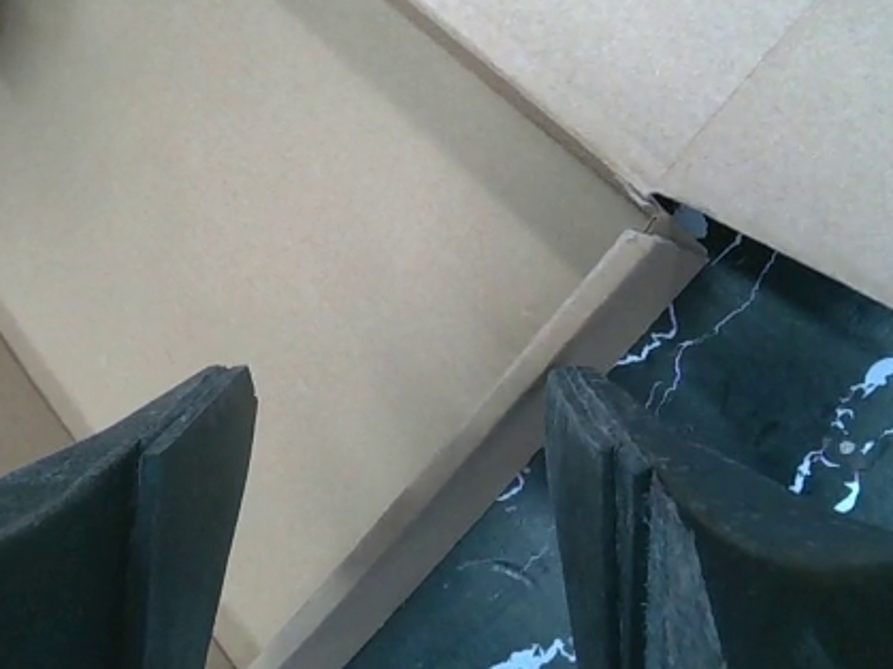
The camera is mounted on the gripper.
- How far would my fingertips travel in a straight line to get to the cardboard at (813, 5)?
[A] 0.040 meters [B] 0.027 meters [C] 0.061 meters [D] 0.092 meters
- [D] 0.092 meters
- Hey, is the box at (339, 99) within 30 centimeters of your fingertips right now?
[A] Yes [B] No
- [A] Yes
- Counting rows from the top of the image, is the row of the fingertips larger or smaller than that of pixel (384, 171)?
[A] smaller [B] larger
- [B] larger
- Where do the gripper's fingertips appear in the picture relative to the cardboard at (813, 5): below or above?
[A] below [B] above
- [A] below
